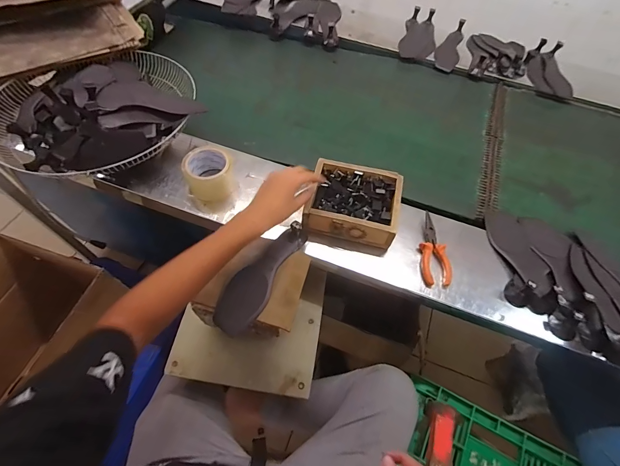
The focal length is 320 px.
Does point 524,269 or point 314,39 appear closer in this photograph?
point 524,269

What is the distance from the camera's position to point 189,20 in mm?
1081

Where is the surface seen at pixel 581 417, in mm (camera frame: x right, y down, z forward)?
(606, 413, 716)

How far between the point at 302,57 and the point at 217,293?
810 mm

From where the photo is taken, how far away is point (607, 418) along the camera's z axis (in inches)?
27.43

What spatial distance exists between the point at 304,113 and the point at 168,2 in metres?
0.637

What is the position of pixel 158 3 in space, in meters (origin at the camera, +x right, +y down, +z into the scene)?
(-0.490, -0.741, 1.033)

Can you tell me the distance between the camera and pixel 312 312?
2.244 feet

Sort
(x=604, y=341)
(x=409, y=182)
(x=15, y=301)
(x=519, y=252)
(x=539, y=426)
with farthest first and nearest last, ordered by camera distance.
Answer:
1. (x=539, y=426)
2. (x=15, y=301)
3. (x=409, y=182)
4. (x=519, y=252)
5. (x=604, y=341)

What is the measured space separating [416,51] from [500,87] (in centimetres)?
27.3

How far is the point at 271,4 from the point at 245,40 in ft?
0.538

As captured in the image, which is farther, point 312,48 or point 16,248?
point 312,48

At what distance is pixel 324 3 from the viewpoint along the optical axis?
1.110m

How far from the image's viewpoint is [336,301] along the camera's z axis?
1302 millimetres

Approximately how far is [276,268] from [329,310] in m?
0.792

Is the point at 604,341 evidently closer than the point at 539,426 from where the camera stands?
Yes

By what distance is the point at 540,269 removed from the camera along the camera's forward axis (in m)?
0.623

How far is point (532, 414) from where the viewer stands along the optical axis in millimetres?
1033

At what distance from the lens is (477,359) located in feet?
4.330

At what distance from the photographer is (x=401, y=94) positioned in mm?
917

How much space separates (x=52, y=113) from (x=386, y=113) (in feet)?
2.484

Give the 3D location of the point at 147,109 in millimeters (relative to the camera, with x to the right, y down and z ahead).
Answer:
(-331, -251, 650)

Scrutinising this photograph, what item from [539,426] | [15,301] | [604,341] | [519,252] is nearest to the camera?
[604,341]
